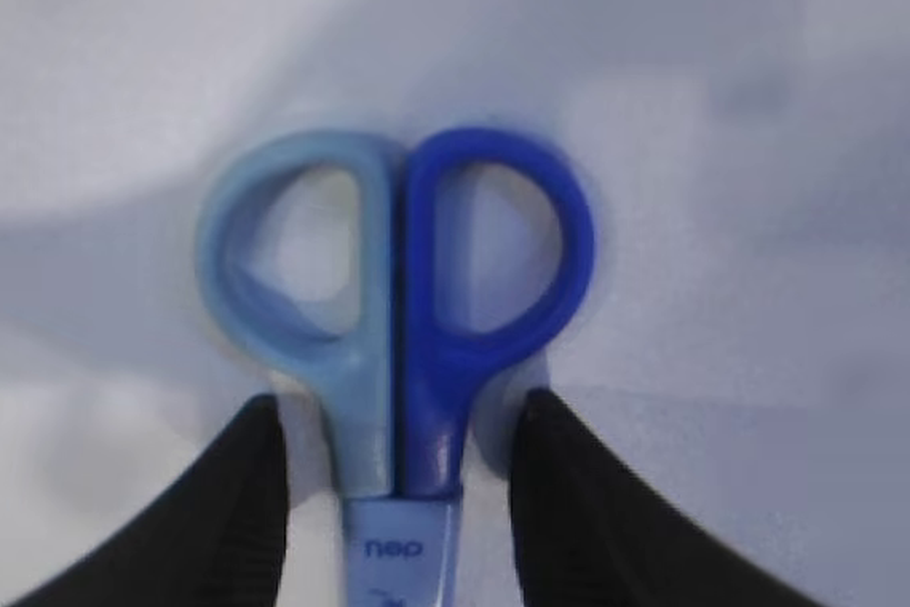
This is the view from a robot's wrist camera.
**Question:** How much should the claw move across and up or down to aim at the scissors in centimetres? Reply in plain English.
**Answer:** Translate 0.0 centimeters to the right and 1.0 centimeters up.

**Question:** Camera distance of the scissors in centimetres? Reply in plain English.
**Answer:** It's 11.2 centimeters away.

